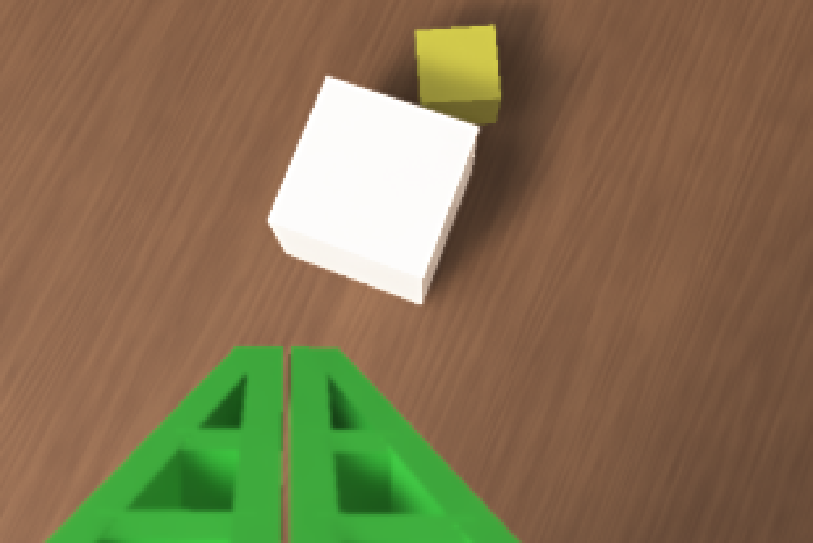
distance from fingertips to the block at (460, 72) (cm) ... 30.5
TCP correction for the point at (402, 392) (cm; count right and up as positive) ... (4.1, -14.0)
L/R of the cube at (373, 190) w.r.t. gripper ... right
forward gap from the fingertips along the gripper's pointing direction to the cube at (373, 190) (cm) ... 25.2
